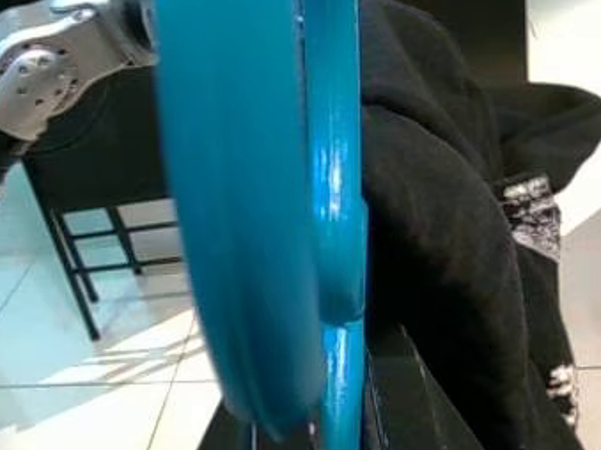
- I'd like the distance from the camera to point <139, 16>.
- approximately 375 millimetres
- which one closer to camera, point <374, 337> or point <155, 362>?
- point <374, 337>
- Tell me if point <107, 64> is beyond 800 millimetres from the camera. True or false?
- false
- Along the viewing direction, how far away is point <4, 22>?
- approximately 385 millimetres
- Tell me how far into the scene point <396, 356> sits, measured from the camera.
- approximately 81 millimetres
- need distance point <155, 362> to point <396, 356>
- approximately 1239 millimetres
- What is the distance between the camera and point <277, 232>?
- approximately 57 millimetres
